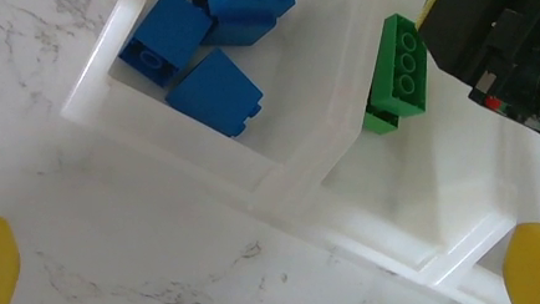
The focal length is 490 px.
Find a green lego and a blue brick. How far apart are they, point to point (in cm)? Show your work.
Green lego: at (400, 71), depth ≈ 32.8 cm
Blue brick: at (162, 46), depth ≈ 25.9 cm
Gap across the image ≈ 14.7 cm
Depth gap = 32.8 - 25.9 = 6.9 cm
Distance = sqrt(gap across the image^2 + depth gap^2) = sqrt(14.7^2 + 6.9^2) = 16.2 cm
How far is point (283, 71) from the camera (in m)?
0.32
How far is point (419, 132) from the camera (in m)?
0.36
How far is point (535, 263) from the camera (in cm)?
8.5
